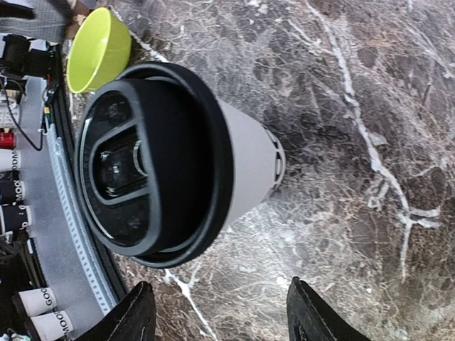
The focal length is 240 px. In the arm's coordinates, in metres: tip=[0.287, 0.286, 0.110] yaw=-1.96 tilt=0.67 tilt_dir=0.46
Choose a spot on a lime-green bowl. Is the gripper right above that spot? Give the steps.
Lime-green bowl: pixel (106, 60)
Where the gripper would land: (287, 235)
Gap right in the image ≈ -0.176 m
Gap up in the image ≈ 0.170 m
Image right, in the arm's axes = (cos(yaw), sin(yaw)) = (cos(-1.96), sin(-1.96)) = (-0.379, -0.925)
Image up, in the arm's axes = (-sin(yaw), cos(yaw)) = (0.925, -0.379)
Move = gap right · image right + gap up · image up = -0.176 · (-0.379, -0.925) + 0.170 · (0.925, -0.379) = (0.224, 0.098) m
Target = tip + move = (0.287, 0.286) + (0.224, 0.098) = (0.511, 0.384) m
Distance to move = √(0.224² + 0.098²) = 0.244 m
Lined up (within 0.02 m)? 0.244 ≥ 0.02, so no
